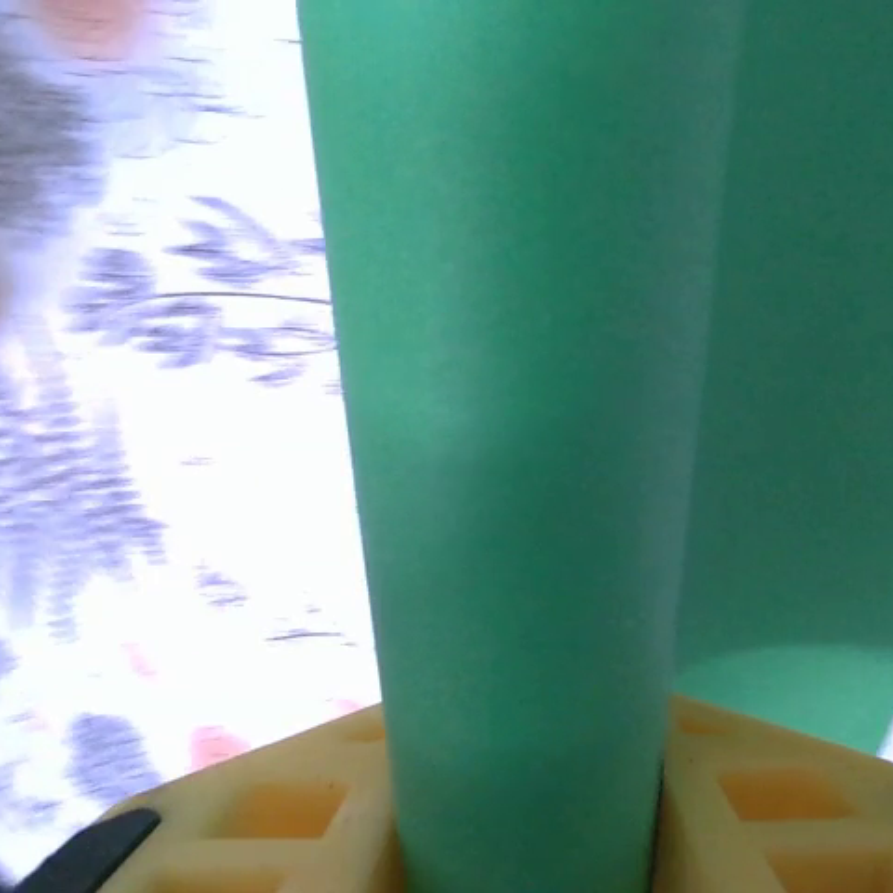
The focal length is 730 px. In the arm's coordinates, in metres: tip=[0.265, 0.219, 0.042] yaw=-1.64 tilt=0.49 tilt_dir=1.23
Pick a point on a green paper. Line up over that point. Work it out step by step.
Green paper: at (521, 149)
Going straight down, the gripper lands at: (622, 603)
Error right in the picture ~ 0.016 m, after correcting for the viewing angle (in raw pixels, the point is left of the landing spot)
Error up in the picture ~ 0.065 m
Picture right, in the arm's axes = (cos(yaw), sin(yaw)) = (cos(-1.64), sin(-1.64)) = (-0.069, -0.998)
Picture up, in the arm's axes = (-sin(yaw), cos(yaw)) = (0.998, -0.069)
Move = error right * picture right + error up * picture up = 0.016 * (-0.069, -0.998) + 0.065 * (0.998, -0.069) = (0.064, -0.020) m
New position = tip + move = (0.265, 0.219) + (0.064, -0.020) = (0.329, 0.199) m
Length of the move = sqrt(0.064**2 + (-0.020)**2) = 0.067 m
Already lined up (within 0.02 m)? 0.067 >= 0.02, so no
